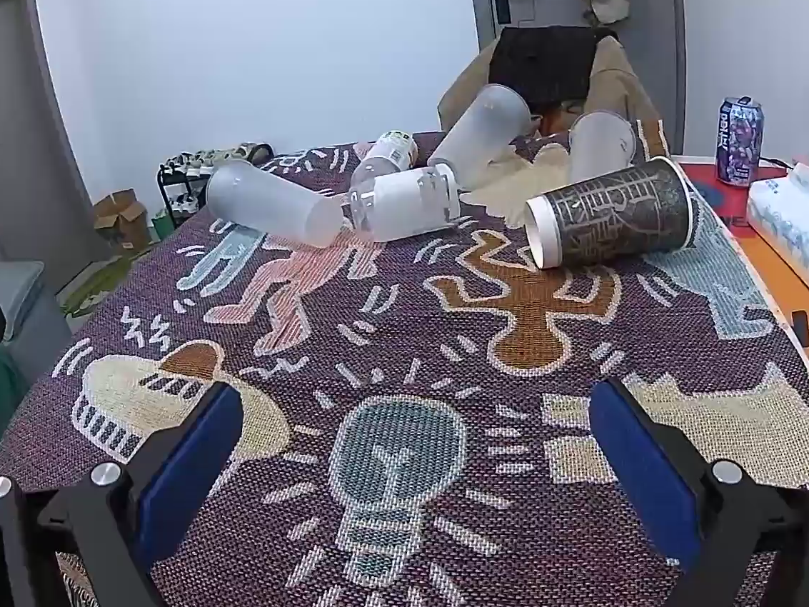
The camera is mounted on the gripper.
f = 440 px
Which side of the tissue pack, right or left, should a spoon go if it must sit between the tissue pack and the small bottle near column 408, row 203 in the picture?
left

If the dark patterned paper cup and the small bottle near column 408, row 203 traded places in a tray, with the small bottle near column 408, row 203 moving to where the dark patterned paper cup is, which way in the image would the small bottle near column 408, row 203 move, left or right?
right

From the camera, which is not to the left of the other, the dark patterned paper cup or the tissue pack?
the tissue pack

